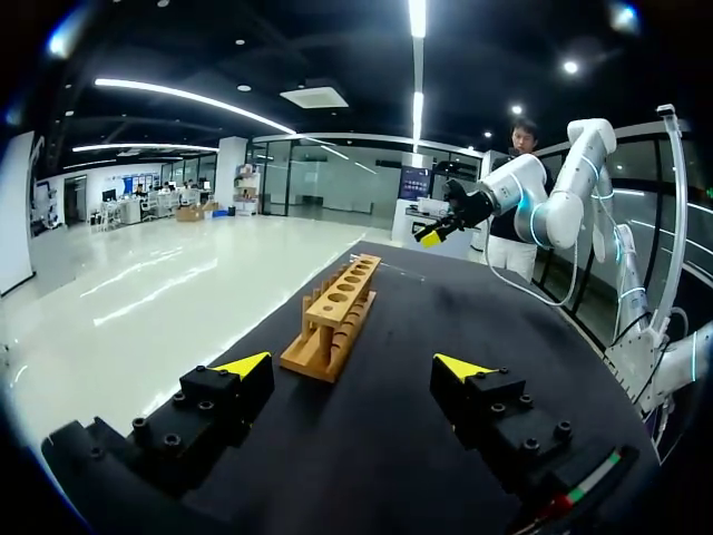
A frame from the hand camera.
camera range to the rack near (334, 318):
0.22 metres
camera range to the point at (371, 188):
5.81 metres
camera range to the point at (234, 134):
4.93 metres
camera range to the point at (181, 307):
1.66 metres
camera range to the point at (472, 91):
2.35 metres
